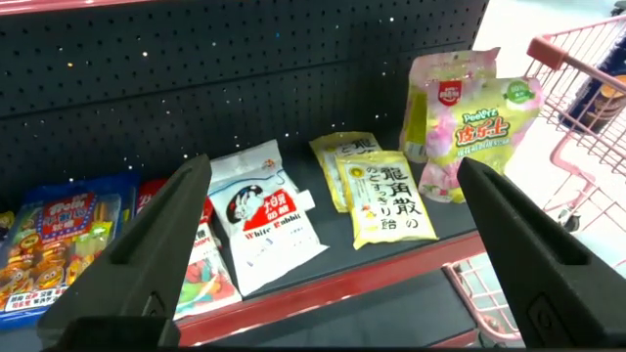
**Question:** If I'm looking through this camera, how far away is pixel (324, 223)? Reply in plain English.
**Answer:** Around 0.513 meters.

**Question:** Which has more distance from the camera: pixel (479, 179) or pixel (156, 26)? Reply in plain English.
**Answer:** Pixel (156, 26) lies farther out.

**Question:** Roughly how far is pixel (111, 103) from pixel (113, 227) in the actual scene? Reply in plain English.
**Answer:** Straight line: 0.188 meters.

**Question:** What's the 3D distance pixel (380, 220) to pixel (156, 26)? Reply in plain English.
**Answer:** My estimate is 0.422 meters.

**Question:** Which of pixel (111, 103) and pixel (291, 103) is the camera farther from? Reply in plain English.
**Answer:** Pixel (291, 103) is deeper.

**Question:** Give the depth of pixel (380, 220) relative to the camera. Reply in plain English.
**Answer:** That's 0.491 meters.

